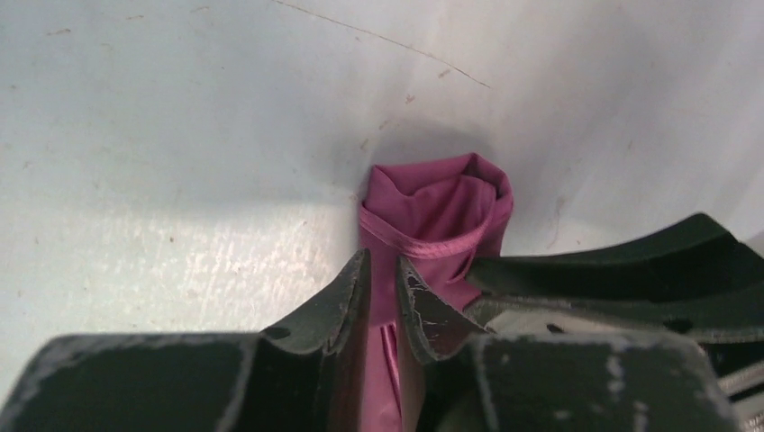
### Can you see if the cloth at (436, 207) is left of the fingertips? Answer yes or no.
no

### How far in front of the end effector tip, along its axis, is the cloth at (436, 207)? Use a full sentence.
The fingertips would draw even with the cloth at (436, 207) after a forward move of 30 millimeters.

